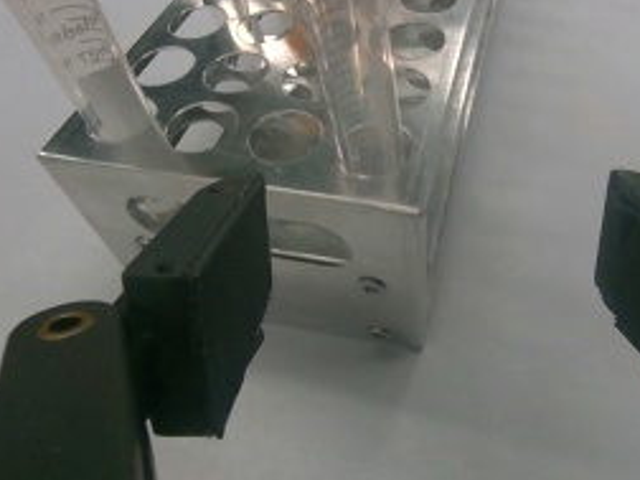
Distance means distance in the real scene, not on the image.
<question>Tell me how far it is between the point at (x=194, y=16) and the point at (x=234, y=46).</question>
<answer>2.5 centimeters</answer>
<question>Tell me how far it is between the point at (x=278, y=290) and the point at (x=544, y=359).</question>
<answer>8.8 centimeters</answer>
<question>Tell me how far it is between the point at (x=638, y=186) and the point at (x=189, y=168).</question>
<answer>10.2 centimeters</answer>
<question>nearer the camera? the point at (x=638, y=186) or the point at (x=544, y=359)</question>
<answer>the point at (x=638, y=186)</answer>
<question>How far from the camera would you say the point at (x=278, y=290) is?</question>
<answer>17.5 centimeters</answer>
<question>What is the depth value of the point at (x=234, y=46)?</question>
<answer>16.9 centimeters</answer>
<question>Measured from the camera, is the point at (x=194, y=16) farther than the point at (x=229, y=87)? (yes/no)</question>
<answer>yes</answer>
